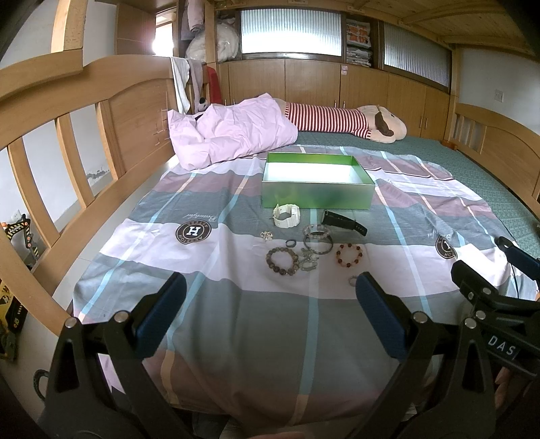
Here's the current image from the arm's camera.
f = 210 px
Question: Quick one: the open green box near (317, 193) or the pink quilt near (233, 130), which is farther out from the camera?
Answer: pink quilt

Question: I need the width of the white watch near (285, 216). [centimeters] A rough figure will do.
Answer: 6

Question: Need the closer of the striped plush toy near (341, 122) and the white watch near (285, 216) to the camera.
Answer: white watch

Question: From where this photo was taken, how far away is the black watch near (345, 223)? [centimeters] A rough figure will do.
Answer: 43

